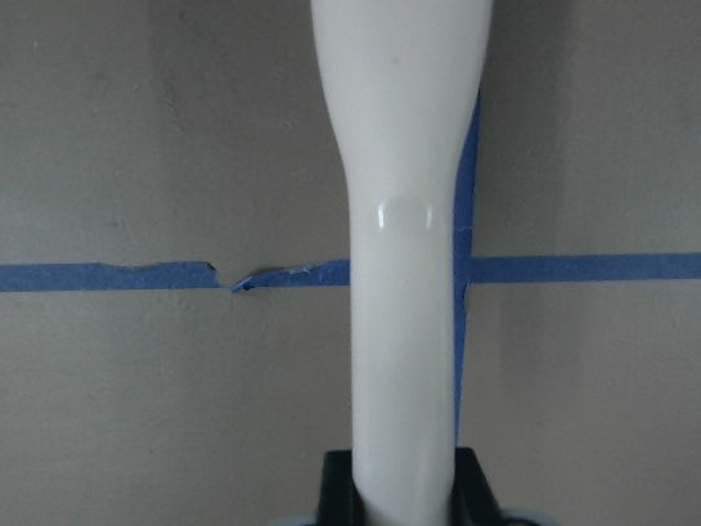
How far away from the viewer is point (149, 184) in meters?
0.195

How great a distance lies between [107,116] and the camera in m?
0.187

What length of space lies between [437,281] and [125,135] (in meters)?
0.114

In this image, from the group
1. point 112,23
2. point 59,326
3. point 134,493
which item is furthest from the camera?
point 134,493

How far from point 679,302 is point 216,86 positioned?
0.178 metres

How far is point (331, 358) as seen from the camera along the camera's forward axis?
219 millimetres

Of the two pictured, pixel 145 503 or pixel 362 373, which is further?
pixel 145 503

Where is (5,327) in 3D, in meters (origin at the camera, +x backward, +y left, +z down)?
(-0.210, 0.122, 0.023)

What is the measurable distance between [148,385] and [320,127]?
0.114 meters

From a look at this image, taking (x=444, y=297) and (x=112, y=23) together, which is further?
(x=112, y=23)

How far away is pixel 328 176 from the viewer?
196 millimetres

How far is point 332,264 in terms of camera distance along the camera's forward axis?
0.206 m

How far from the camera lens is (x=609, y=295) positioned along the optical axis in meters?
0.214

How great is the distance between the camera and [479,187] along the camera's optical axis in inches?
7.82

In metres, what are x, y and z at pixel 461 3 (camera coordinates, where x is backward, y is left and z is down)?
(-0.132, -0.024, -0.057)

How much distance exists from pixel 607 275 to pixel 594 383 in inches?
1.75

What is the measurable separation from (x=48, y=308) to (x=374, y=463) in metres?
0.136

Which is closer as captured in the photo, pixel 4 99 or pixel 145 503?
pixel 4 99

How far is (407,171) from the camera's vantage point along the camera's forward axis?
0.440ft

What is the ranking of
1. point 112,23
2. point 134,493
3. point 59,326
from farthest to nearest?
point 134,493 > point 59,326 > point 112,23

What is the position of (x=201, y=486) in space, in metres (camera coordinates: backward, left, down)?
(-0.237, 0.060, 0.089)

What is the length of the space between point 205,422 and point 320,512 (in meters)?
0.114

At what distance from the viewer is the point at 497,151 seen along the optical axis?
0.195 metres
